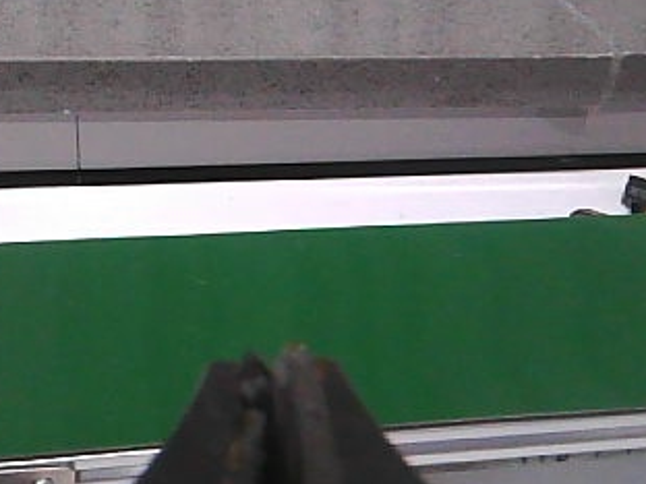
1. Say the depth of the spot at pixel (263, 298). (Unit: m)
0.485m
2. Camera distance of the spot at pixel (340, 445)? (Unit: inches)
3.8in
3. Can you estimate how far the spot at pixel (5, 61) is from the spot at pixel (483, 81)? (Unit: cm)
32.0cm
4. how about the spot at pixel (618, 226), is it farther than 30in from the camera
no
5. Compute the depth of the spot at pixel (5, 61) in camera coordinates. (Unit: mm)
626mm
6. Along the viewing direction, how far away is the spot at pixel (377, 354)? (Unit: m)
0.456m
